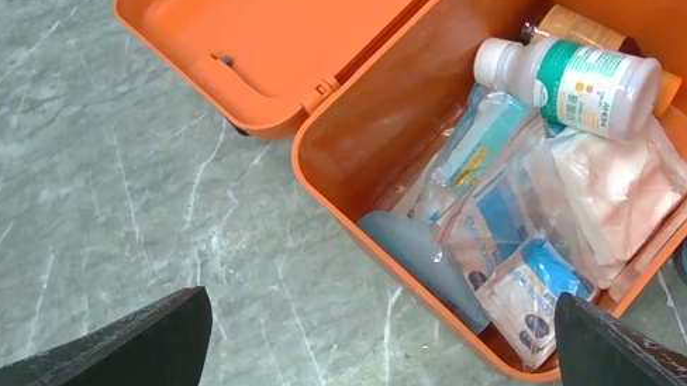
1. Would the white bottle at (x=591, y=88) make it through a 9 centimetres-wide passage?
Yes
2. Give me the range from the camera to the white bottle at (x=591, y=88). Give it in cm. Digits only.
31.4
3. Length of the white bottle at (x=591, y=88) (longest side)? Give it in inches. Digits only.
4.0
